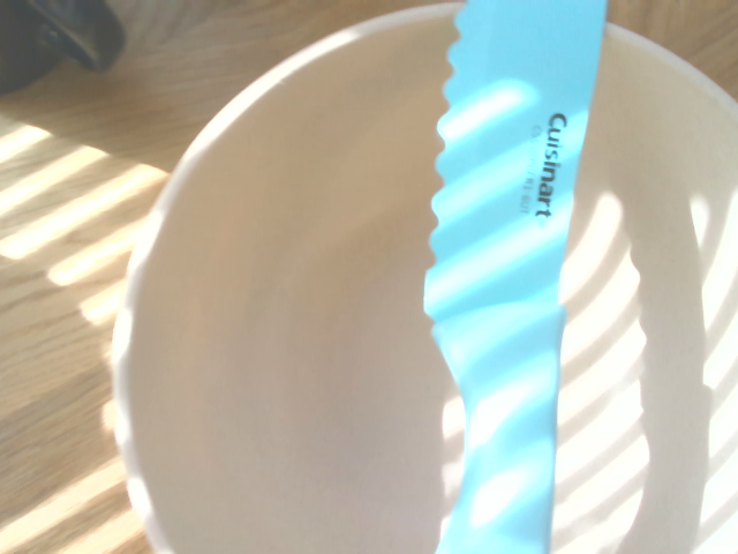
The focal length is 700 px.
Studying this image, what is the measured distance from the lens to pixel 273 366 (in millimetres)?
267

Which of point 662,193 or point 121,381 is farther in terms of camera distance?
point 662,193

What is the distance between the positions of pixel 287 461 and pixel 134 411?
0.263 ft

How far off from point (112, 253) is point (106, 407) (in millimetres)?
64

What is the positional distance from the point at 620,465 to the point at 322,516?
117 mm

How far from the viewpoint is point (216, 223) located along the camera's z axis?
0.226m

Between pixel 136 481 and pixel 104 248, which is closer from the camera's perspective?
pixel 136 481

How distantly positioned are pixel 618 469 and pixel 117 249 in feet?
0.726

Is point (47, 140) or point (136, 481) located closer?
point (136, 481)

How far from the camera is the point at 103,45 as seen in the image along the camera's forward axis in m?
0.258

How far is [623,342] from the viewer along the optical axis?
0.281 meters

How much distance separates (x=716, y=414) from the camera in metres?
0.252

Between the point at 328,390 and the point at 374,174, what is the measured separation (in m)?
0.087

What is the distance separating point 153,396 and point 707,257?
19.5 centimetres

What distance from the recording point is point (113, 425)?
0.937 ft

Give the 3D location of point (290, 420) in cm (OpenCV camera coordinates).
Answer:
(-3.1, 5.7, 26.7)

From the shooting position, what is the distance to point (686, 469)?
25.7 centimetres

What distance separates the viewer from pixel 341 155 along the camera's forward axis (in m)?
0.255

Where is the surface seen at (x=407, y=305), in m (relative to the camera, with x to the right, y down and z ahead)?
(0.015, 0.014, 0.289)

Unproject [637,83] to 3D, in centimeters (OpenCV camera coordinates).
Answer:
(8.7, -6.2, 23.2)

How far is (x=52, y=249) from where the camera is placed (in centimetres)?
29.3
